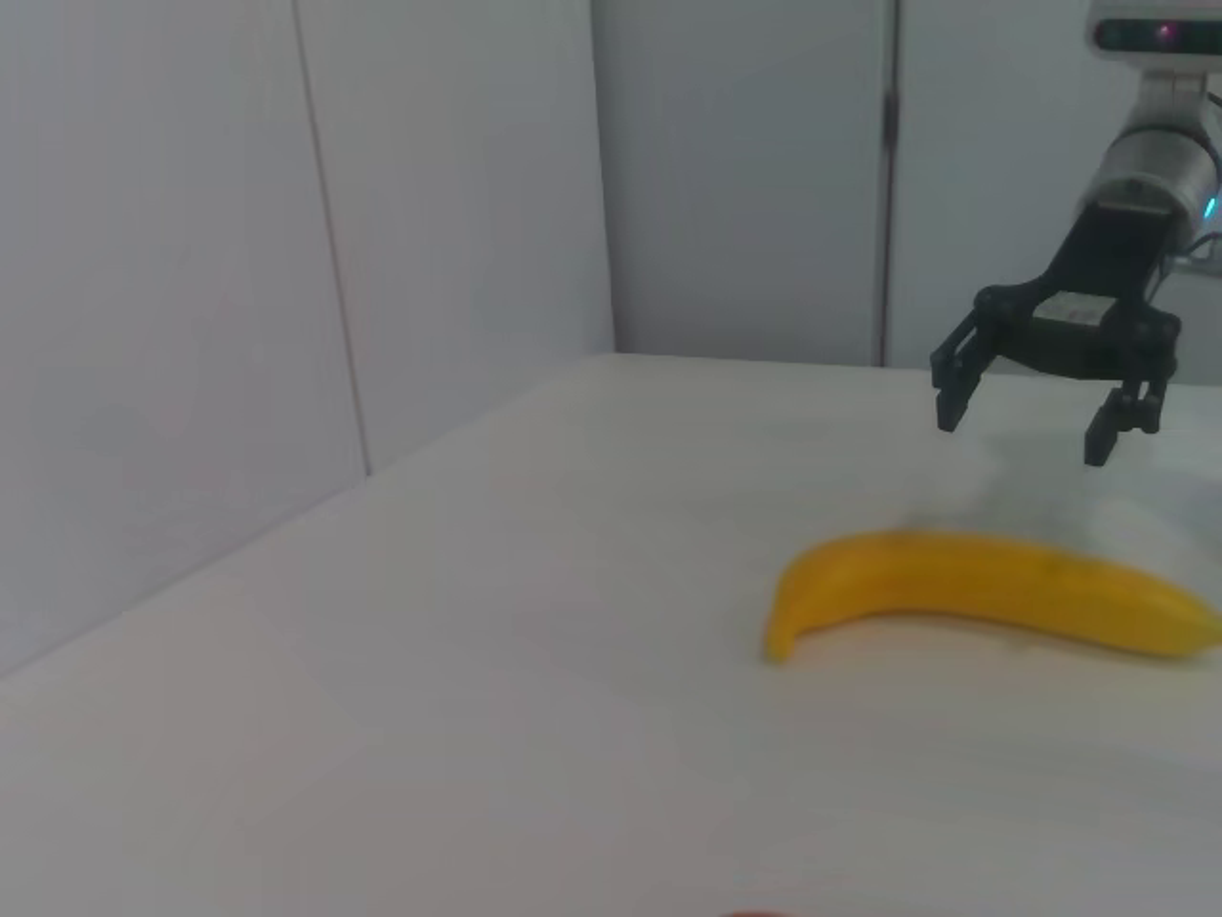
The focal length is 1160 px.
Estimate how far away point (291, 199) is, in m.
0.675
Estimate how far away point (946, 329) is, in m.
0.944
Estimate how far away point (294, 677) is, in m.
0.524
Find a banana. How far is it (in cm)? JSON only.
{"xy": [1051, 591], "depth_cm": 50.6}
